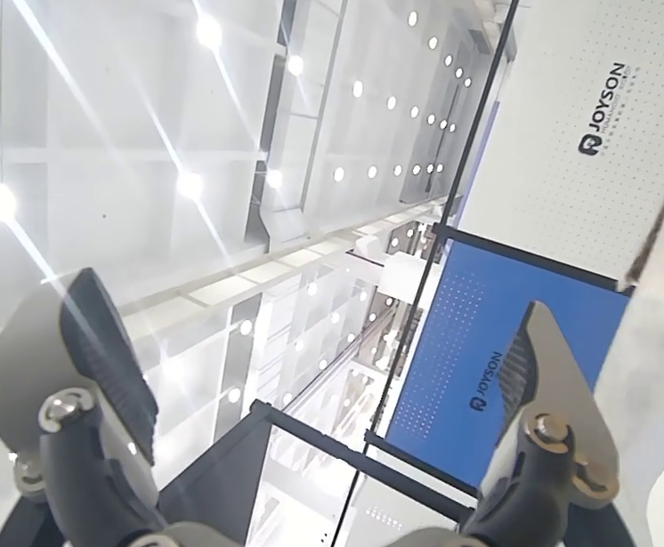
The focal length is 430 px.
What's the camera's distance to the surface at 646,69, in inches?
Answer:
Estimated at 72.0 inches.
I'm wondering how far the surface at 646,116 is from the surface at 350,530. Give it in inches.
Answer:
About 120.7 inches, straight-line.
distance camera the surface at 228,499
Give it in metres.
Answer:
Somewhere near 0.633 metres.
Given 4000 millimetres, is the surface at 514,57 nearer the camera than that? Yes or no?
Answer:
yes
